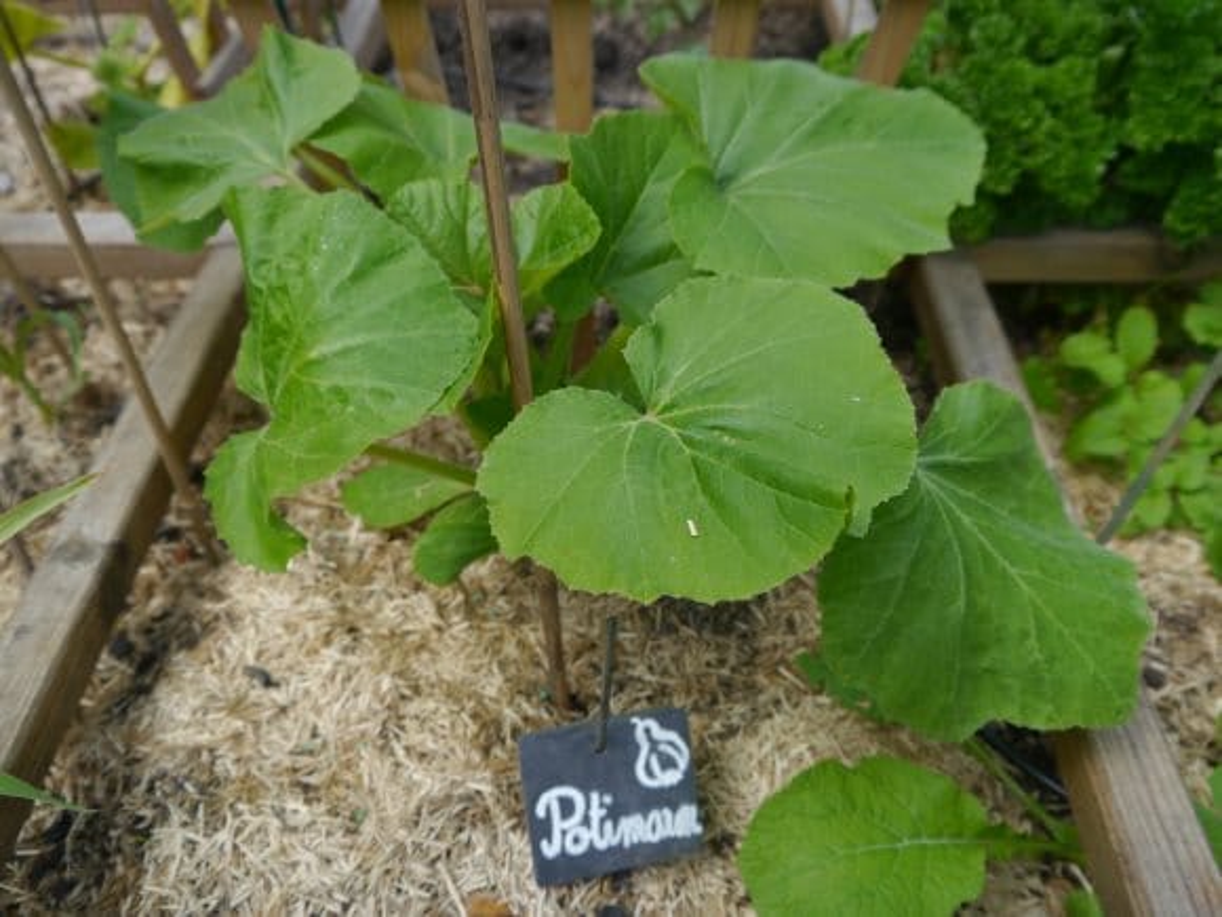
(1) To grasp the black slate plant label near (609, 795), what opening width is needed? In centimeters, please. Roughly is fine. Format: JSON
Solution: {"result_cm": 8}
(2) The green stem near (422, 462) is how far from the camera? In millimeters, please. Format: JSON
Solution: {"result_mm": 686}
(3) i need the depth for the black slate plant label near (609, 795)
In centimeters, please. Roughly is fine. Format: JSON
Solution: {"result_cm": 66}
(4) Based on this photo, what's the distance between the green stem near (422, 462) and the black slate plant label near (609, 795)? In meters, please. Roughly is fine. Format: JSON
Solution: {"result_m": 0.19}
